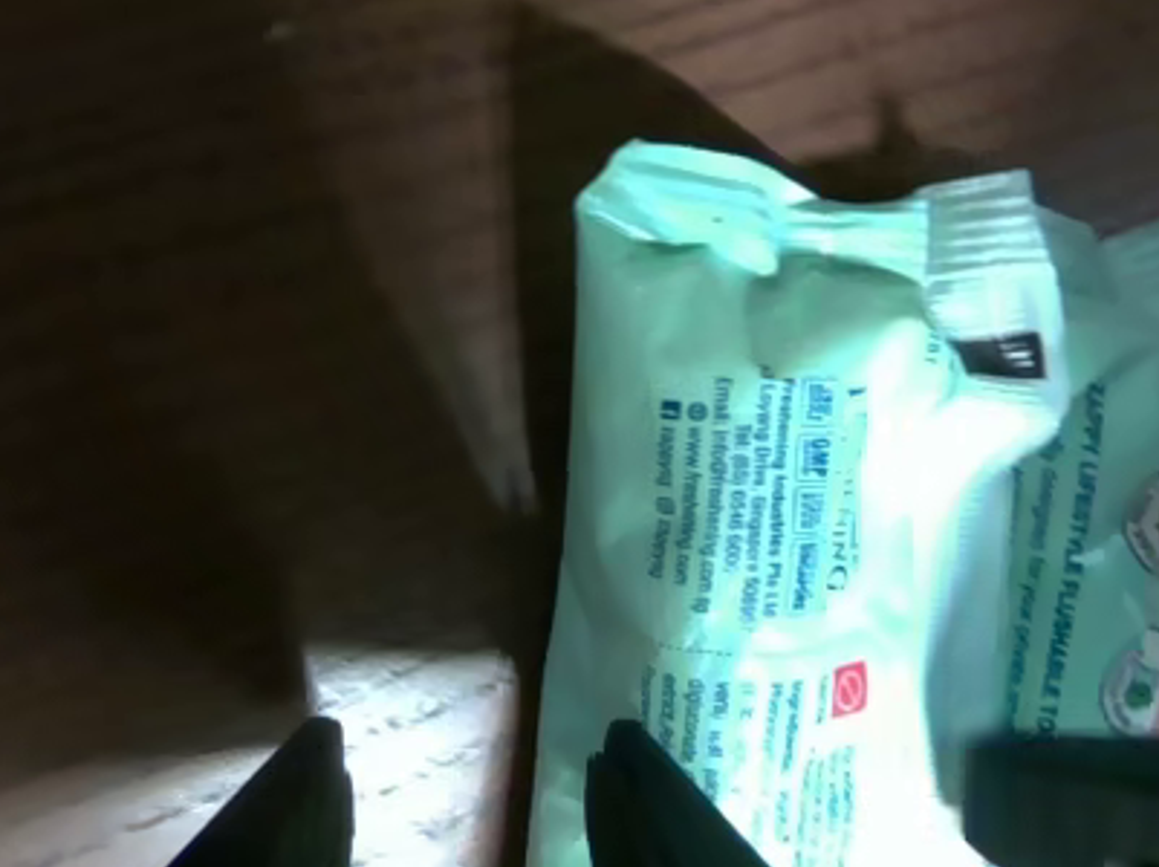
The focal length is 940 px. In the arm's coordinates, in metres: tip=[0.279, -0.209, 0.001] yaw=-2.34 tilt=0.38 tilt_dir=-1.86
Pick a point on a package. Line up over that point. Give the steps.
Package: pixel (1122, 489)
Where the gripper would land: (421, 709)
Gap right in the image ≈ 0.067 m
Gap up in the image ≈ 0.027 m
Image right, in the arm's axes = (cos(yaw), sin(yaw)) = (cos(-2.34), sin(-2.34)) = (-0.696, -0.718)
Image up, in the arm's axes = (-sin(yaw), cos(yaw)) = (0.718, -0.696)
Move = gap right * image right + gap up * image up = 0.067 * (-0.696, -0.718) + 0.027 * (0.718, -0.696) = (-0.027, -0.067) m
New position = tip + move = (0.279, -0.209) + (-0.027, -0.067) = (0.252, -0.276) m
Length of the move = sqrt((-0.027)^2 + (-0.067)^2) = 0.072 m
Lined up before moving (within 0.02 m)? 0.072 >= 0.02, so no
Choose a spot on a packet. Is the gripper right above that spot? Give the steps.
Packet: pixel (819, 374)
Where the gripper would land: (421, 709)
Gap right in the image ≈ 0.030 m
Gap up in the image ≈ 0.041 m
Image right, in the arm's axes = (cos(yaw), sin(yaw)) = (cos(-2.34), sin(-2.34)) = (-0.696, -0.718)
Image up, in the arm's axes = (-sin(yaw), cos(yaw)) = (0.718, -0.696)
Move = gap right * image right + gap up * image up = 0.030 * (-0.696, -0.718) + 0.041 * (0.718, -0.696) = (0.009, -0.050) m
New position = tip + move = (0.279, -0.209) + (0.009, -0.050) = (0.288, -0.259) m
Length of the move = sqrt(0.009^2 + (-0.050)^2) = 0.051 m
Lined up (within 0.02 m)? 0.051 >= 0.02, so no
